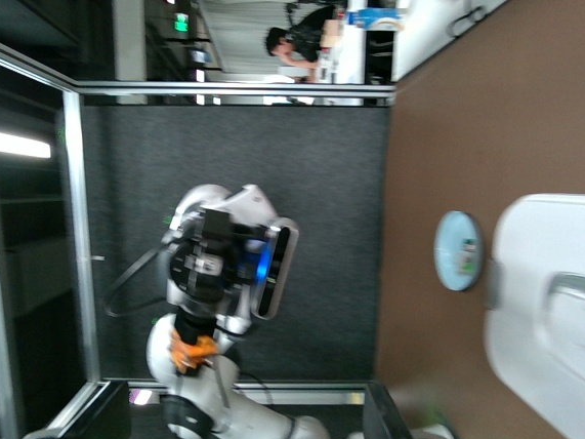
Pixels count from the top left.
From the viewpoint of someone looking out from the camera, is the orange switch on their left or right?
left
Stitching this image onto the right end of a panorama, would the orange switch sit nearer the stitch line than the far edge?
yes
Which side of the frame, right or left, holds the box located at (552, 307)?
right
